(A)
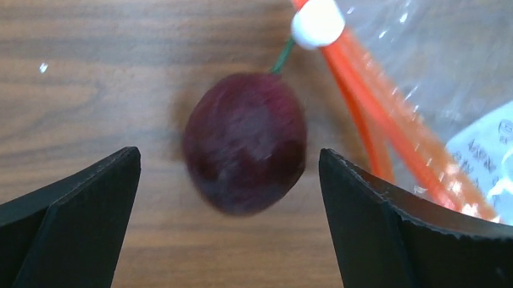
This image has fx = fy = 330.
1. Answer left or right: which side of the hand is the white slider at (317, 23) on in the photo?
right
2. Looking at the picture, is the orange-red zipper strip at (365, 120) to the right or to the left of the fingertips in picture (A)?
right
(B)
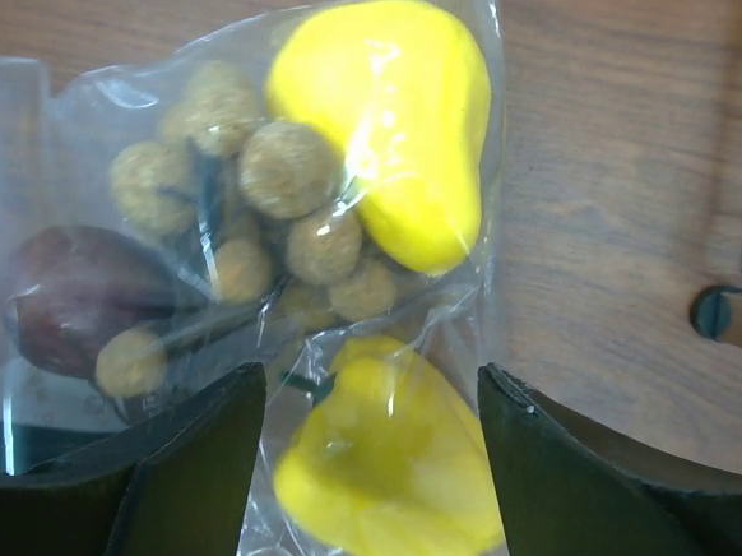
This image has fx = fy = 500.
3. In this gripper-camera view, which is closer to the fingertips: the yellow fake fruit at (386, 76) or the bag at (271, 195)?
the bag
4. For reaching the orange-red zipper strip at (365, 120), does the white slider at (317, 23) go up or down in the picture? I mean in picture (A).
down
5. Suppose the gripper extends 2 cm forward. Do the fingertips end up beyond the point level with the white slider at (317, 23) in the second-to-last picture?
nope
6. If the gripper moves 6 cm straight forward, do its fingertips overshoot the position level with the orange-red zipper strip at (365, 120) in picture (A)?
yep
